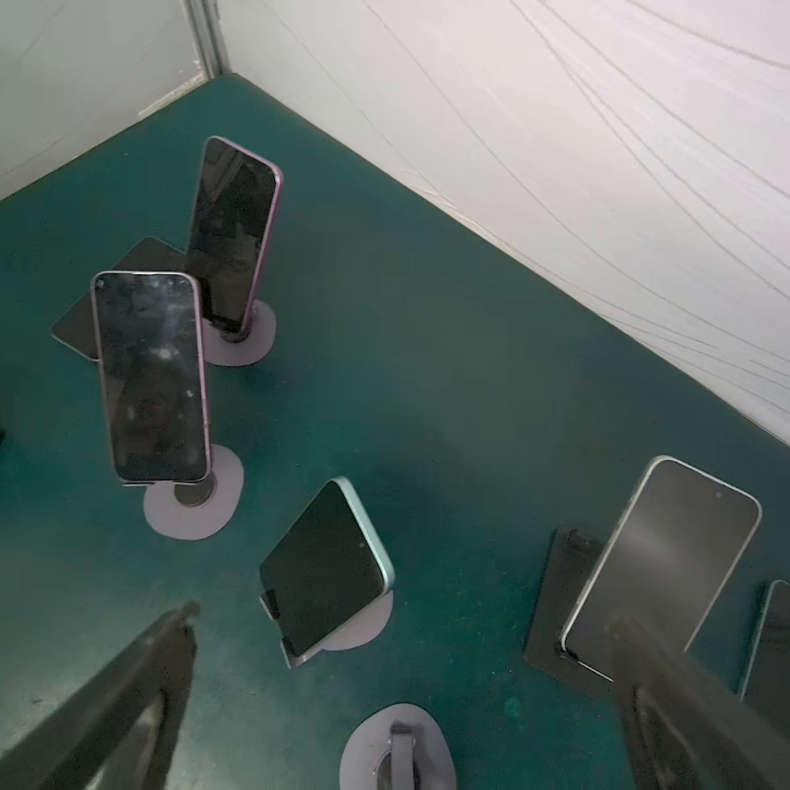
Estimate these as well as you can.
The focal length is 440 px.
**I'm trying to figure out where the white-edged phone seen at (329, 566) is compared to the tips of the gripper fingers. Can you give me x, y, z in cm? The axes follow the camera: x right, y down, z forward.**
(-4.6, 6.1, 18.8)

